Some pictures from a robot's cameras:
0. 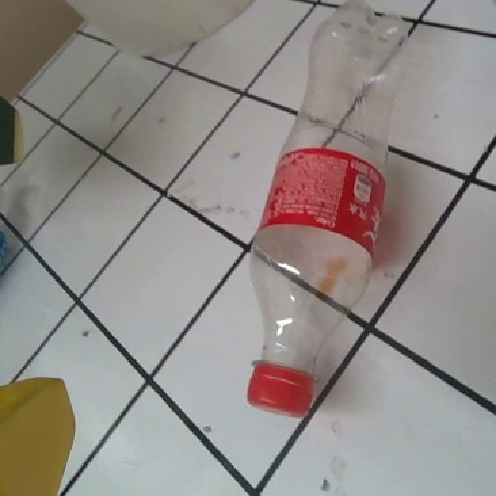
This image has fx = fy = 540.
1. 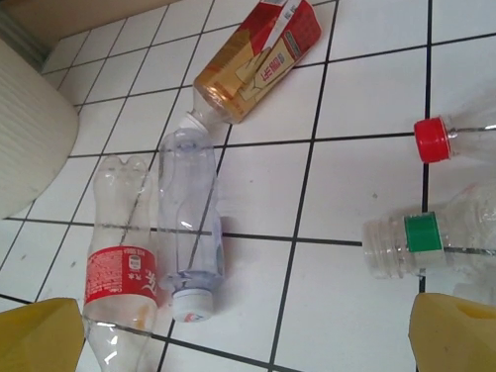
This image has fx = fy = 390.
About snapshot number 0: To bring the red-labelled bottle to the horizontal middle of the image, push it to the left.
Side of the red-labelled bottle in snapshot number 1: left.
